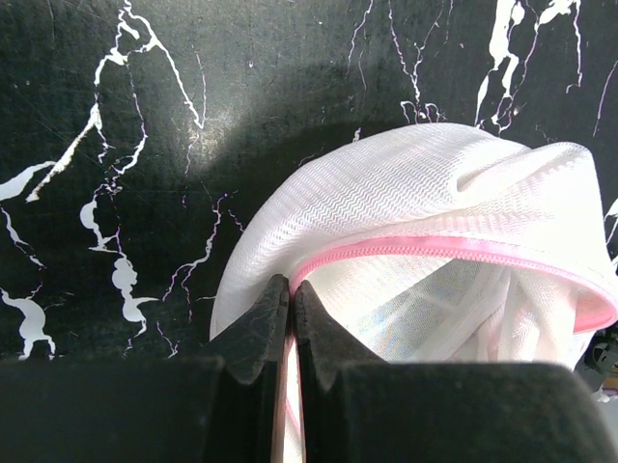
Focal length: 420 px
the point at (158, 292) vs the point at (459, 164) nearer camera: the point at (459, 164)
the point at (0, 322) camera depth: 13.7cm
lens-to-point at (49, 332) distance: 14.6cm
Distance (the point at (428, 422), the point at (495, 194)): 10.1cm
